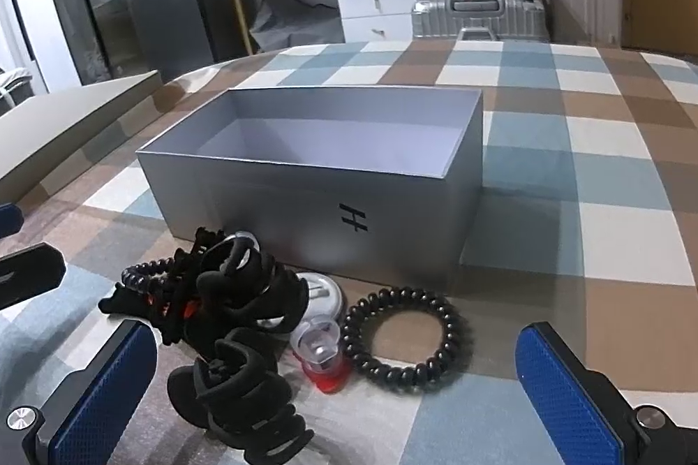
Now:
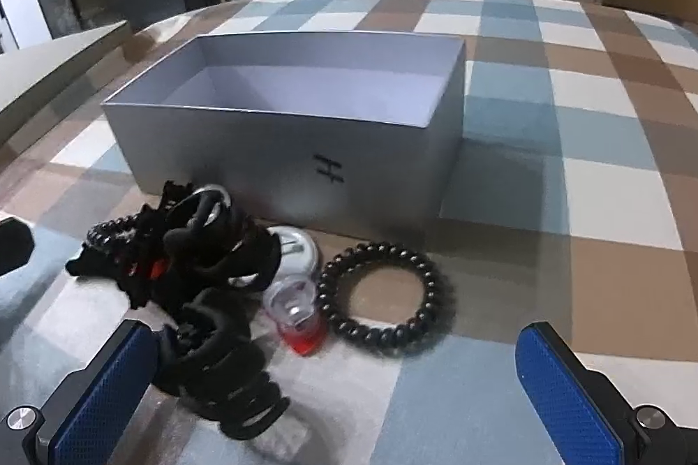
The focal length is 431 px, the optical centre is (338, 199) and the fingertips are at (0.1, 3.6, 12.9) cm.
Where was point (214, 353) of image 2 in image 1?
[242, 386]
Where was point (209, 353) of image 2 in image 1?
[237, 386]
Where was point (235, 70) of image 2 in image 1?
[264, 123]
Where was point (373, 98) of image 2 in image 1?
[395, 150]
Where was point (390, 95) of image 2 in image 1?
[411, 147]
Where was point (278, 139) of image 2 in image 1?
[306, 189]
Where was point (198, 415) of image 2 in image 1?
[225, 444]
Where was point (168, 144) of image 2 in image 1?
[200, 193]
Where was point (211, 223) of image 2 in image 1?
[242, 266]
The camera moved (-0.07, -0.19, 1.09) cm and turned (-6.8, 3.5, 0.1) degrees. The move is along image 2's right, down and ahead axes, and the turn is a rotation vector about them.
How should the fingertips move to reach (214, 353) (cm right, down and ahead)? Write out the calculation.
Match in image 1: (242, 386)
Lens distortion: too large to triangulate
Depth ≈ 11.4 cm
Right of the camera ≈ -3.5 cm
Down from the camera ≈ 4.4 cm
Offset = (right, down, depth) − fingertips = (-3.5, 4.4, 11.4) − (0.1, 3.6, 12.9) = (-3.6, 0.8, -1.5) cm
Would the fingertips close on that exact spot? maybe
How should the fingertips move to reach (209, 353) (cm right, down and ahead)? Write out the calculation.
Match in image 1: (237, 386)
Lens distortion: too large to triangulate
Depth ≈ 11.3 cm
Right of the camera ≈ -3.7 cm
Down from the camera ≈ 4.4 cm
Offset = (right, down, depth) − fingertips = (-3.7, 4.4, 11.3) − (0.1, 3.6, 12.9) = (-3.8, 0.8, -1.6) cm
Would the fingertips close on that exact spot? maybe
